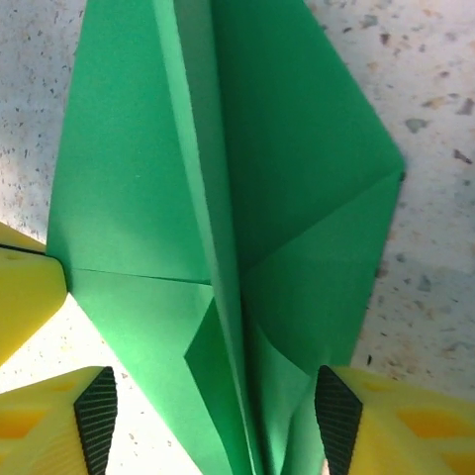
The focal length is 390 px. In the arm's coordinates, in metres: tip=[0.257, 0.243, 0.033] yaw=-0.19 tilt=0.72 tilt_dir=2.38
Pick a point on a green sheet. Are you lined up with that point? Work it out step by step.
Green sheet: pixel (230, 168)
Spot straight below the gripper: (261, 356)
Gap right in the picture ≈ -0.008 m
Gap up in the picture ≈ 0.053 m
Picture right, in the arm's axes = (cos(yaw), sin(yaw)) = (cos(-0.19), sin(-0.19)) = (0.982, -0.189)
Picture up, in the arm's axes = (-sin(yaw), cos(yaw)) = (0.189, 0.982)
Move = gap right * picture right + gap up * picture up = -0.008 * (0.982, -0.189) + 0.053 * (0.189, 0.982) = (0.002, 0.054) m
Target = tip + move = (0.257, 0.243) + (0.002, 0.054) = (0.259, 0.297) m
Length of the move = sqrt(0.002^2 + 0.054^2) = 0.054 m
Lined up (within 0.02 m)? 0.054 >= 0.02, so no
